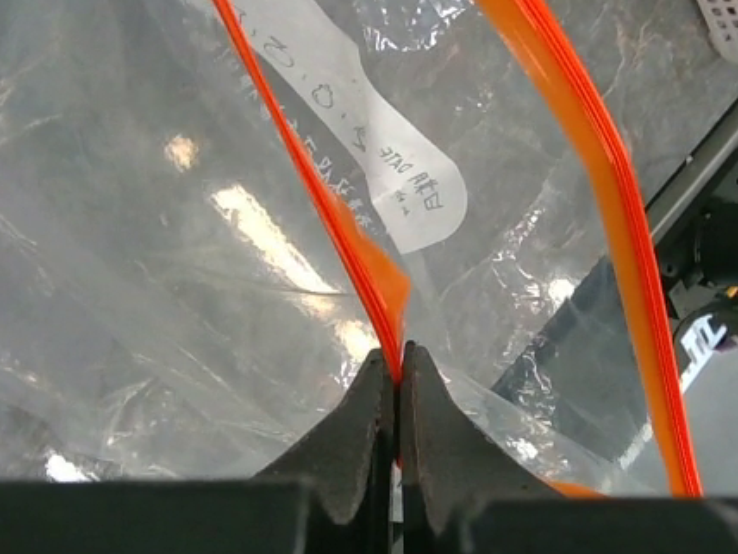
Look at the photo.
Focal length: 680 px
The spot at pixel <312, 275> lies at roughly 363 mm from the camera.
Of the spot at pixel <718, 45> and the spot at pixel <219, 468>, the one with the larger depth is the spot at pixel <718, 45>.
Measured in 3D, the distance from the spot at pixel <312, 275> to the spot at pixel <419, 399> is 254 mm.
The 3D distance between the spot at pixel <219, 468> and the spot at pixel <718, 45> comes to 451 mm.
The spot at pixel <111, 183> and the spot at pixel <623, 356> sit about 362 mm from each other.
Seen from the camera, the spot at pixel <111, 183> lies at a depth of 318 mm.
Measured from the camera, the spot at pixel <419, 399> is 113 mm away.
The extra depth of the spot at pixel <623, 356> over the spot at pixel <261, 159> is 140 mm.
